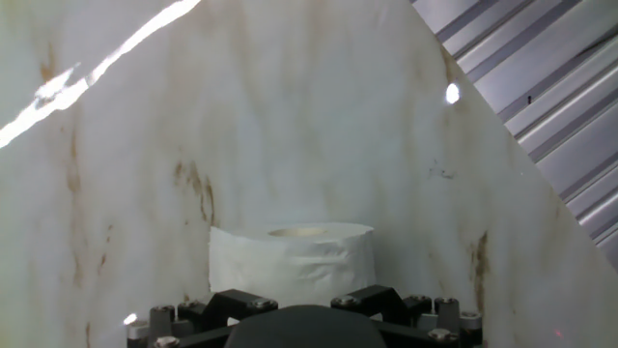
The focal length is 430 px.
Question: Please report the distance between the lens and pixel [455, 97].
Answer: 34.7 centimetres

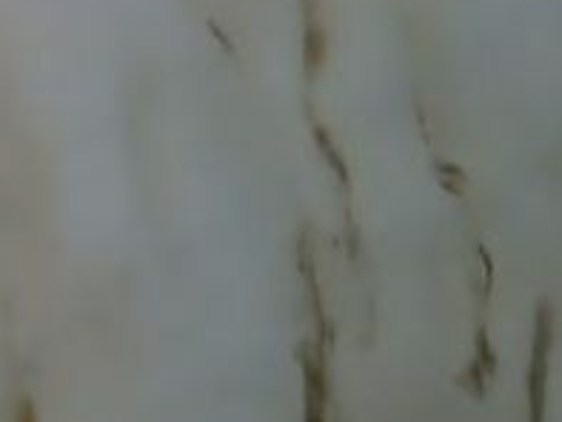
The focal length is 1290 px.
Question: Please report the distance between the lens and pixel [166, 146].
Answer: 36.9 centimetres

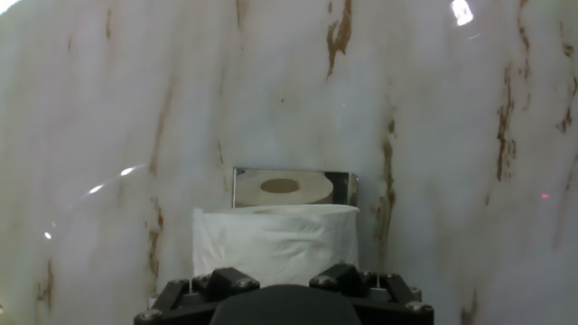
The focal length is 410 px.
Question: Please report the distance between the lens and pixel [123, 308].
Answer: 35.2 centimetres

